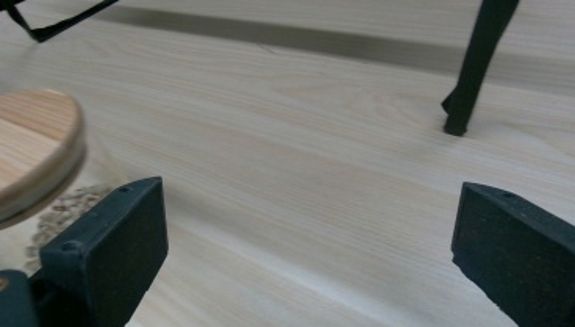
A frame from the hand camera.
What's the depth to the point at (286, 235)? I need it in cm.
17.8 centimeters
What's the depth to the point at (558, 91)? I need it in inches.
9.1 inches
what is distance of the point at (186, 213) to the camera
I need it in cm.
19.5 centimeters
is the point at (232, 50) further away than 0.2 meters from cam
yes
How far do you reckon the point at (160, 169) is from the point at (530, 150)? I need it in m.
0.227 meters
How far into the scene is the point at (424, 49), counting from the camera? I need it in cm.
28.7 centimeters
